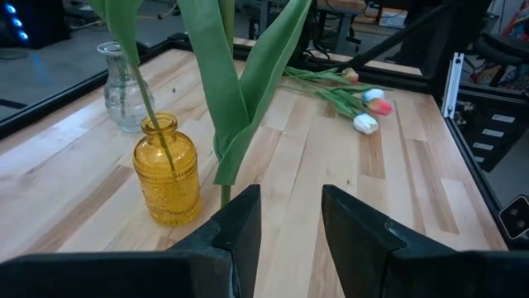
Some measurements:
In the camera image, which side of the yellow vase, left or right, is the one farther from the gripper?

left

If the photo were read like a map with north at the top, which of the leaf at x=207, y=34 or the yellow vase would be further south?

the yellow vase

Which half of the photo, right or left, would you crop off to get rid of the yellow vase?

left

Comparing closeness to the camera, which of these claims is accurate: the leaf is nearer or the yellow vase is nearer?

the leaf is nearer

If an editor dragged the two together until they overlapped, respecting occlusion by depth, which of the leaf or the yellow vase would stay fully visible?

the leaf

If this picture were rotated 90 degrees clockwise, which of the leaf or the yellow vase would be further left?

the yellow vase

